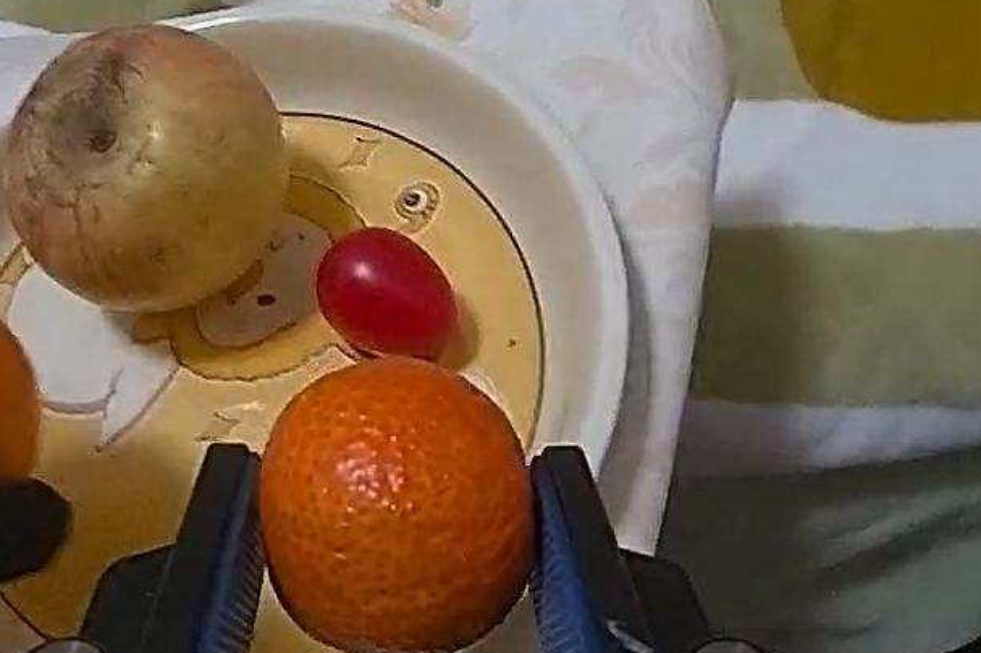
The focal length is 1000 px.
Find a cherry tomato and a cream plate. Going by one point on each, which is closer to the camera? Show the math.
Cherry tomato: at (380, 288), depth ≈ 22.6 cm
Cream plate: at (416, 136), depth ≈ 27.3 cm
Depths: 22.6 < 27.3
Answer: cherry tomato
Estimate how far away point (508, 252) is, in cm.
24.9
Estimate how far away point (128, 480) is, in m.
0.238
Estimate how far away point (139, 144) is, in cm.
21.8
